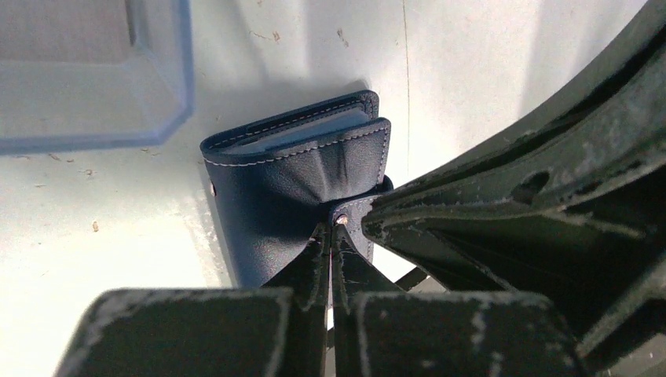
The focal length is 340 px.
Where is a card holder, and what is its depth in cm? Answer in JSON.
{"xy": [297, 177], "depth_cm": 12.7}
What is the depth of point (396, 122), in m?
0.164
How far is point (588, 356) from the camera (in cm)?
8.2
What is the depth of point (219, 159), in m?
0.110
